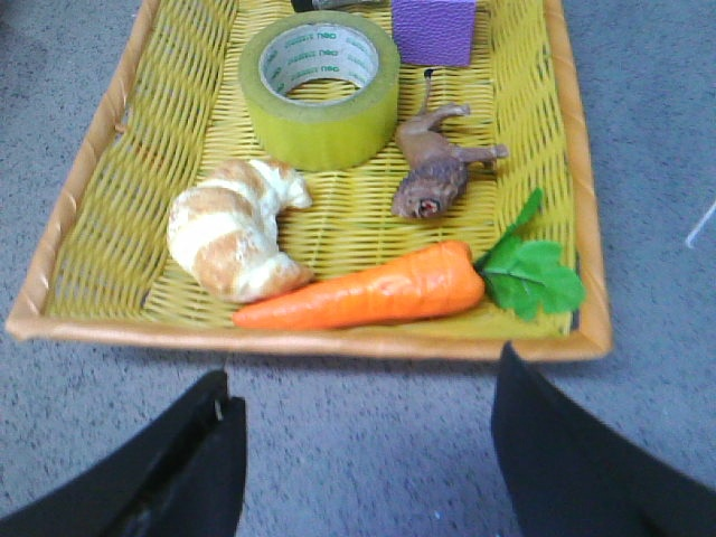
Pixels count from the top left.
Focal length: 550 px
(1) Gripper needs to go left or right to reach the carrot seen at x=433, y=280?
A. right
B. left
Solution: A
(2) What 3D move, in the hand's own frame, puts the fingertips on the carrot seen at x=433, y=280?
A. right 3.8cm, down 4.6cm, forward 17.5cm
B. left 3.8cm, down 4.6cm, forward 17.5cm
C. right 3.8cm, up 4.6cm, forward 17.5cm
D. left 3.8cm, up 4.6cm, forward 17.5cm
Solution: A
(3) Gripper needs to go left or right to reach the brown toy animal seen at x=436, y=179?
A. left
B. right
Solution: B
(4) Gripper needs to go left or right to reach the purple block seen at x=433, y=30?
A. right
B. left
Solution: A
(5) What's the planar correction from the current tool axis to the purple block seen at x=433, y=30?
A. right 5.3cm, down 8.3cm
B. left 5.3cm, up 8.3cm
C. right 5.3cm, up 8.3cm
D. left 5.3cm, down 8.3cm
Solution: C
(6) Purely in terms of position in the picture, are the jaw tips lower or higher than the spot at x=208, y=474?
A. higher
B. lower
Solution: A
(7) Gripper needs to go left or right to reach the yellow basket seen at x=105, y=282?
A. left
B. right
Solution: A
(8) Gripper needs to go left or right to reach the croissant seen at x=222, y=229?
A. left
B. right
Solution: A
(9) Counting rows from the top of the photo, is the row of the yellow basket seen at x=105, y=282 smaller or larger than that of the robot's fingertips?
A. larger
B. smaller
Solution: B
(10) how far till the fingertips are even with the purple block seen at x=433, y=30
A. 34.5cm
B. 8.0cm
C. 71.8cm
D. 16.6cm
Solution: A
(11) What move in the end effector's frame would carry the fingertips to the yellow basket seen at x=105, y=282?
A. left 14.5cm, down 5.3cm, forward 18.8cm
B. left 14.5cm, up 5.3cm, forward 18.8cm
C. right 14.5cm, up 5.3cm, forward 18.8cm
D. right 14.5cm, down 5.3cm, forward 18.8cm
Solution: A
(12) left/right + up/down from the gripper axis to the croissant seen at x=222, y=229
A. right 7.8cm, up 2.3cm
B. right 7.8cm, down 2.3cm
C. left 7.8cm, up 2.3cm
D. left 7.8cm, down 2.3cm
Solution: D
